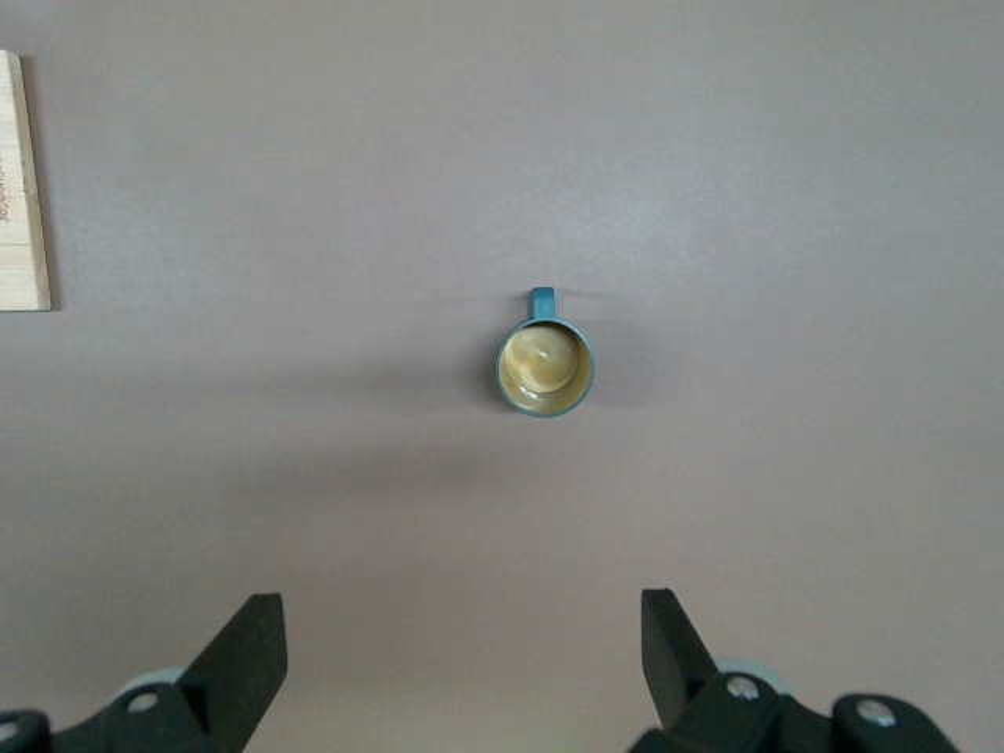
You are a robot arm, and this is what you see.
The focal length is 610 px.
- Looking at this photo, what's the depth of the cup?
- Approximately 58 centimetres
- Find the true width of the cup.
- Approximately 9 centimetres
